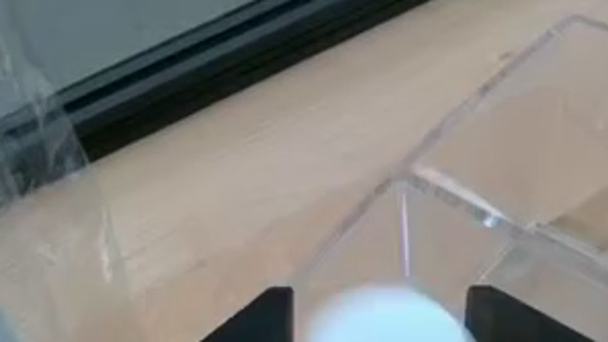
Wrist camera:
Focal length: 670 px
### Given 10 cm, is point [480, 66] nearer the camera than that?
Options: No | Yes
No

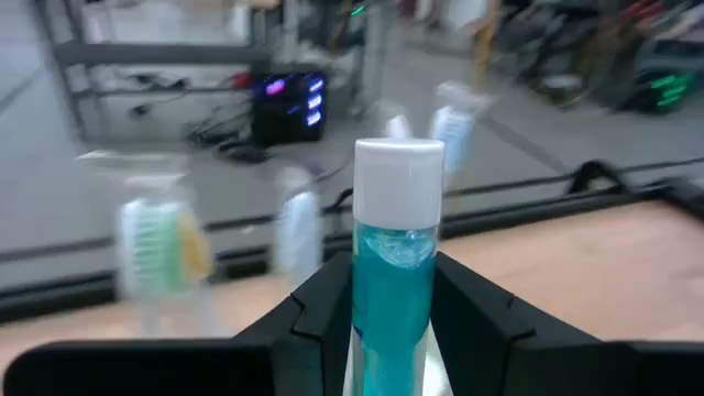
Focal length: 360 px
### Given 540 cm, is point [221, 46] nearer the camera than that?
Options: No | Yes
Yes

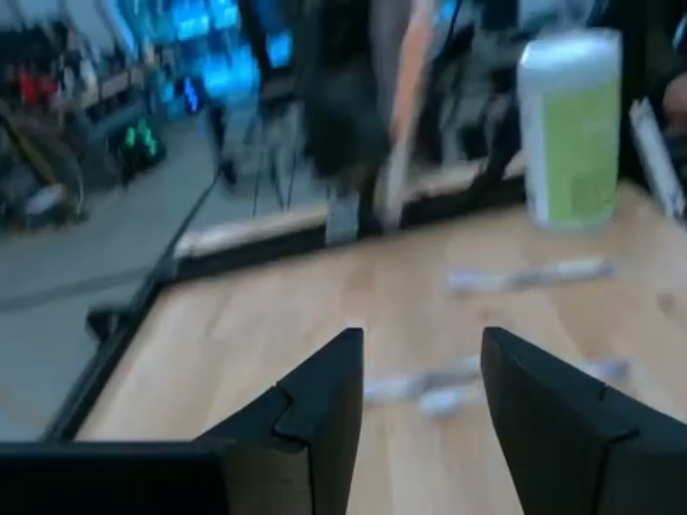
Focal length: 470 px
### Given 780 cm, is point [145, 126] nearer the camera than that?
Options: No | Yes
Yes

